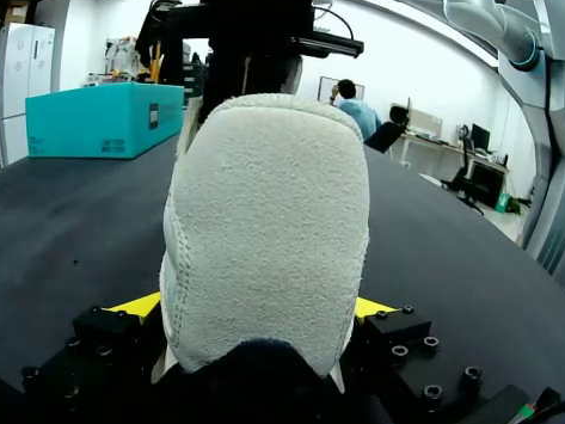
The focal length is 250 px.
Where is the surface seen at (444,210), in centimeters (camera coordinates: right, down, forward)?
(28.7, 0.1, 37.8)

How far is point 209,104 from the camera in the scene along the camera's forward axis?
5.63 inches

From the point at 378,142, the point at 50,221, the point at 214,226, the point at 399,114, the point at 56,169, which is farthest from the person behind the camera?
the point at 378,142

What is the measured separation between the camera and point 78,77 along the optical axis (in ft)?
7.066

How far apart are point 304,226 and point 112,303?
0.137 meters

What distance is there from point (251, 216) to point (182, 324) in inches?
1.38

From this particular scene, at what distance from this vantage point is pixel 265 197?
0.197ft

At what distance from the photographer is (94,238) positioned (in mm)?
175

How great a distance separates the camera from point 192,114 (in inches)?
5.45

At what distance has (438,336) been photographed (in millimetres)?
137

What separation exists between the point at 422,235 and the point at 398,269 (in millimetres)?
98

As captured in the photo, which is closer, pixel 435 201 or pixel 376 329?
pixel 376 329

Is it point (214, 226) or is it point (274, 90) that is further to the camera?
point (274, 90)

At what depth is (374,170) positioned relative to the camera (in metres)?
0.553

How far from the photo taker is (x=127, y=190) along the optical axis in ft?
0.892

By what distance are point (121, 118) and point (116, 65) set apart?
10.901 feet

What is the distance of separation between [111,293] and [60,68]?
3.546 metres

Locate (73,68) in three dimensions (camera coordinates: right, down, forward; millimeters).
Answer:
(-2652, -1856, 2014)

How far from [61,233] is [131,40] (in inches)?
140.25

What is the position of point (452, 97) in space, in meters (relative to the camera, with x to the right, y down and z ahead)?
(2.799, -1.762, 3.083)

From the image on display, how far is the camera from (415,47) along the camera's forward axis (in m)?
2.725

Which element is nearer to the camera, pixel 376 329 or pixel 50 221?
pixel 376 329

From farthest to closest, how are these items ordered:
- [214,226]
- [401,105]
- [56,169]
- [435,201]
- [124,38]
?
[401,105]
[124,38]
[435,201]
[56,169]
[214,226]
